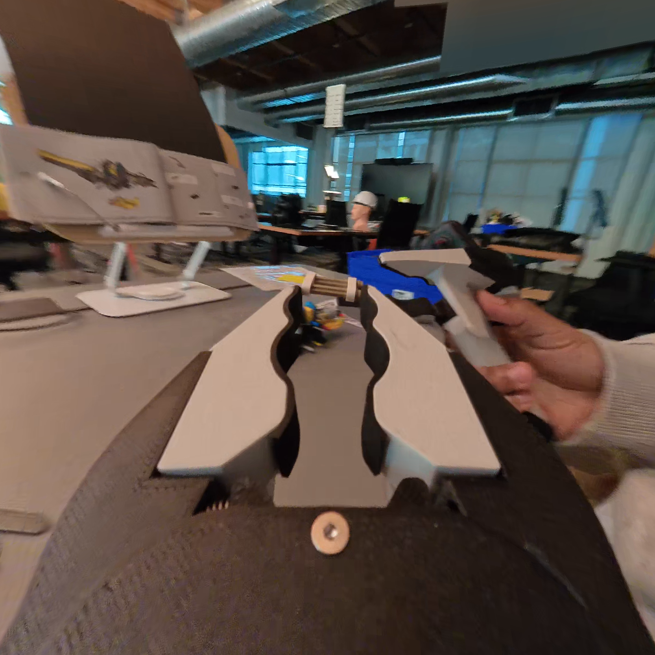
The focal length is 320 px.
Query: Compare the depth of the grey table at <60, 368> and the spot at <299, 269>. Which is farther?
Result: the spot at <299, 269>
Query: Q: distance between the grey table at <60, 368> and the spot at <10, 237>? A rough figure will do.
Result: approx. 157 cm
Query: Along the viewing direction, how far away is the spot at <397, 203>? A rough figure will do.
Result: approx. 250 cm
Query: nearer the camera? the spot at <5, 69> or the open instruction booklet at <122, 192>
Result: the open instruction booklet at <122, 192>
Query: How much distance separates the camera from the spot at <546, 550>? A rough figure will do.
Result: approx. 5 cm
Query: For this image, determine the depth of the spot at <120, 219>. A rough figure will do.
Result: approx. 46 cm
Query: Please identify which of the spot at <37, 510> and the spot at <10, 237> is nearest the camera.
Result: the spot at <37, 510>
